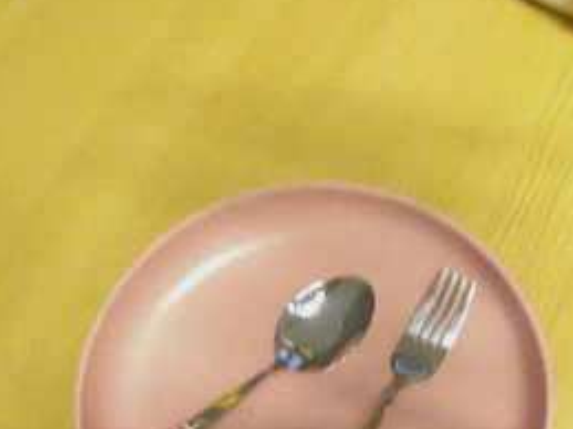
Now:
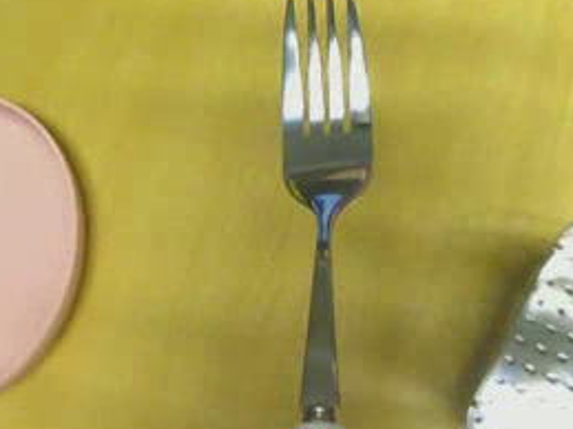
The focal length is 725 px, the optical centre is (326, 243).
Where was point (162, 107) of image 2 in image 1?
out of view
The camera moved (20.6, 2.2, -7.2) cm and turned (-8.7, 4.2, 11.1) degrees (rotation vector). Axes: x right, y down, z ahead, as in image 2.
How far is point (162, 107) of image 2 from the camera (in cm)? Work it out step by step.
Same point in image 1: out of view, so can't triangulate
Estimated depth ≈ 40.1 cm
